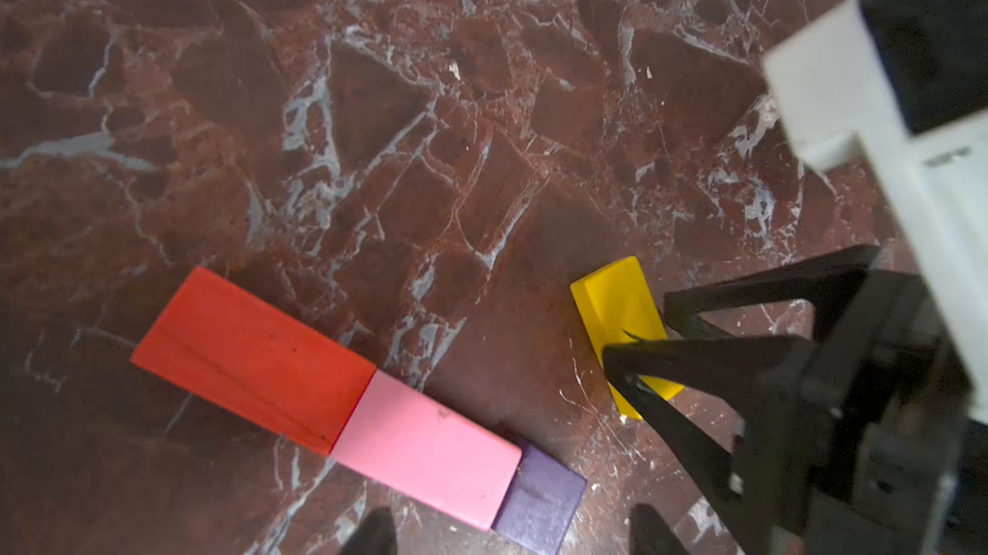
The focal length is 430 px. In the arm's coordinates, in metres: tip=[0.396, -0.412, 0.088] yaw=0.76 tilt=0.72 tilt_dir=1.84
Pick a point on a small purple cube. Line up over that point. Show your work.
Small purple cube: at (535, 515)
Spot straight below the gripper: (449, 469)
Offset right in the image ~ 0.032 m
Offset up in the image ~ -0.018 m
Image right, in the arm's axes = (cos(yaw), sin(yaw)) = (cos(0.76), sin(0.76)) = (0.725, 0.689)
Image up, in the arm's axes = (-sin(yaw), cos(yaw)) = (-0.689, 0.725)
Move = offset right * image right + offset up * image up = 0.032 * (0.725, 0.689) + (-0.018) * (-0.689, 0.725) = (0.036, 0.009) m
Target = tip + move = (0.396, -0.412) + (0.036, 0.009) = (0.432, -0.403) m
Distance to move = sqrt(0.036**2 + 0.009**2) = 0.037 m
Already lined up (within 0.02 m)? 0.037 >= 0.02, so no
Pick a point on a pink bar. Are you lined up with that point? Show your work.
Pink bar: at (407, 443)
Spot straight below the gripper: (449, 469)
Offset right in the image ~ -0.014 m
Offset up in the image ~ 0.010 m
Image right, in the arm's axes = (cos(yaw), sin(yaw)) = (cos(0.76), sin(0.76)) = (0.725, 0.689)
Image up, in the arm's axes = (-sin(yaw), cos(yaw)) = (-0.689, 0.725)
Move = offset right * image right + offset up * image up = -0.014 * (0.725, 0.689) + 0.010 * (-0.689, 0.725) = (-0.017, -0.002) m
Target = tip + move = (0.396, -0.412) + (-0.017, -0.002) = (0.379, -0.414) m
Distance to move = sqrt((-0.017)**2 + (-0.002)**2) = 0.017 m
Lined up (within 0.02 m)? 0.017 < 0.02, so yes
